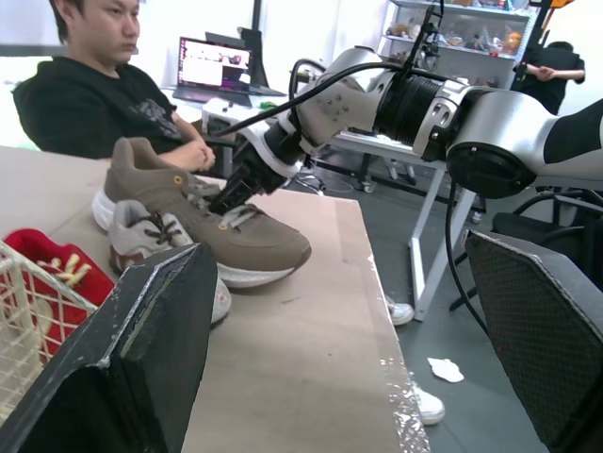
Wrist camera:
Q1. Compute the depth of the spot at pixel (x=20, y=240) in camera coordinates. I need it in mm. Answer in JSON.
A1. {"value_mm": 299}

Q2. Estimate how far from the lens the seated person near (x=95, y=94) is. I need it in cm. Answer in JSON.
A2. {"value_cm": 86.6}

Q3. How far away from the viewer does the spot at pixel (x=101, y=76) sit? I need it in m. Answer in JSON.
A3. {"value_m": 0.883}

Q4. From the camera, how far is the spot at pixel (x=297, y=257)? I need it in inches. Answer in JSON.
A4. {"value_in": 14.9}

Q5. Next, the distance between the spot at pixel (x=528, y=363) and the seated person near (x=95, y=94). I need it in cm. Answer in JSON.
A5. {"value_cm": 101.6}

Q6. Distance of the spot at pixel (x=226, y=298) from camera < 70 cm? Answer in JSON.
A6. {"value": true}

